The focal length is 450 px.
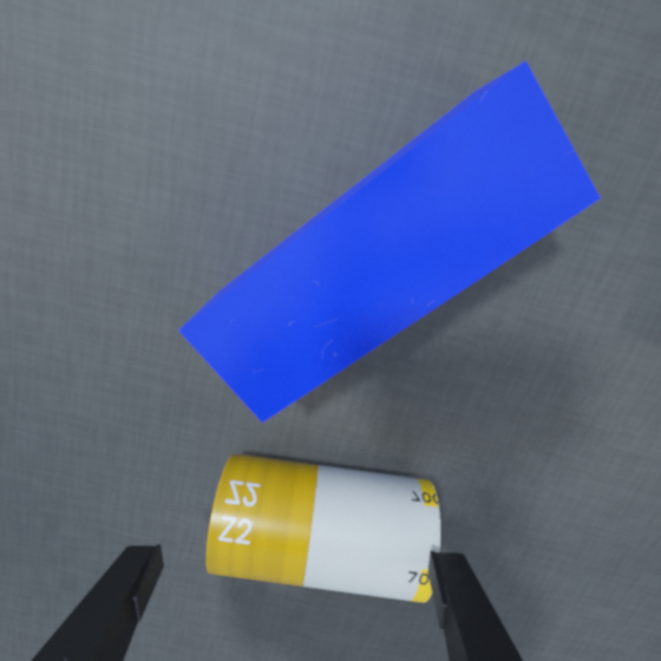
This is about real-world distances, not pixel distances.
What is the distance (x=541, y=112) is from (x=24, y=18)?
0.118 meters

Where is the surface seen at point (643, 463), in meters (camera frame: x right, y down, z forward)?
(0.098, 0.042, 0.140)

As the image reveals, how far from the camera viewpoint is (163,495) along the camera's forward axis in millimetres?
153

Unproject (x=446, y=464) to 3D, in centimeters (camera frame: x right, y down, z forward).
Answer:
(3.7, 4.3, 14.4)

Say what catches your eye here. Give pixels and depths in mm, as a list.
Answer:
- battery (324,528): 118 mm
- block (396,244): 88 mm

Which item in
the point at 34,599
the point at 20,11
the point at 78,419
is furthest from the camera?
the point at 34,599

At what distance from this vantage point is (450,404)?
0.446 feet

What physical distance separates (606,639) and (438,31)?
0.210 metres

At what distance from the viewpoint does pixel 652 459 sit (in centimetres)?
14.0

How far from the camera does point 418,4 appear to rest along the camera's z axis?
101 millimetres

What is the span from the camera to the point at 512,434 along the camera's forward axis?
0.139 m

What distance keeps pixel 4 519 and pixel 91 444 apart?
50 mm

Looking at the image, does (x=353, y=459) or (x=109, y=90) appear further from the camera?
(x=353, y=459)

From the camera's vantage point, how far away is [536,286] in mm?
122

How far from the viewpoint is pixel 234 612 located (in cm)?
17.1

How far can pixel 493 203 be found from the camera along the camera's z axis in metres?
0.084

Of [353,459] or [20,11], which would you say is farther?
[353,459]

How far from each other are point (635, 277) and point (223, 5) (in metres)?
0.124
